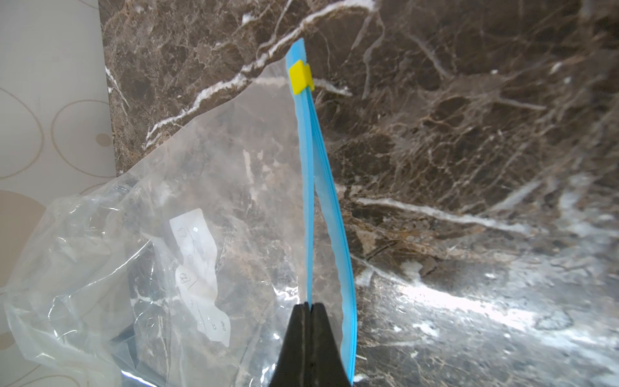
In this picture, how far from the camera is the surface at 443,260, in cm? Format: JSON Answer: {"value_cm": 11.7}
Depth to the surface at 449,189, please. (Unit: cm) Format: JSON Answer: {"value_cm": 11.2}
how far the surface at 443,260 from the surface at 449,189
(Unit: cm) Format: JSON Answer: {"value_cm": 3.6}
